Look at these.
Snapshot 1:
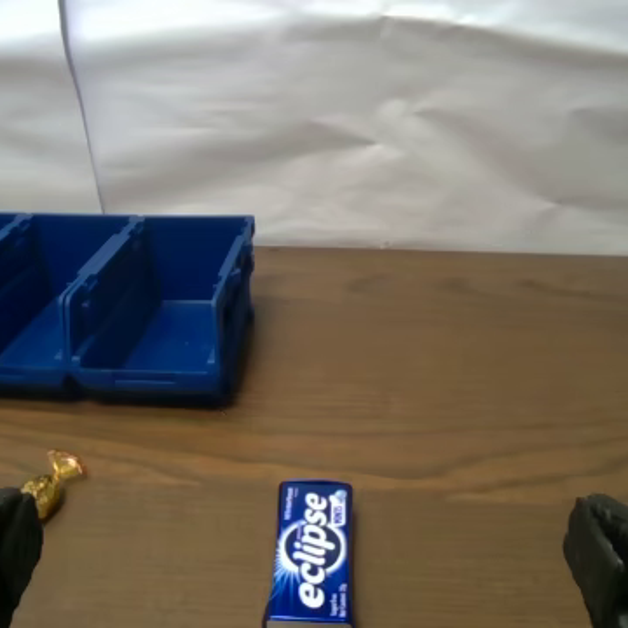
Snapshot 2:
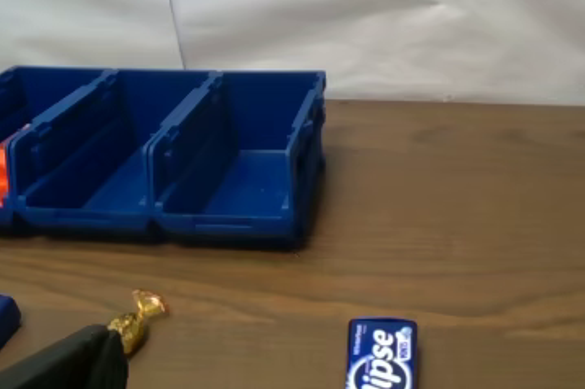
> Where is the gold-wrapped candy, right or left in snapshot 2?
left
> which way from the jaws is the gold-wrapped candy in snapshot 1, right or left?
left
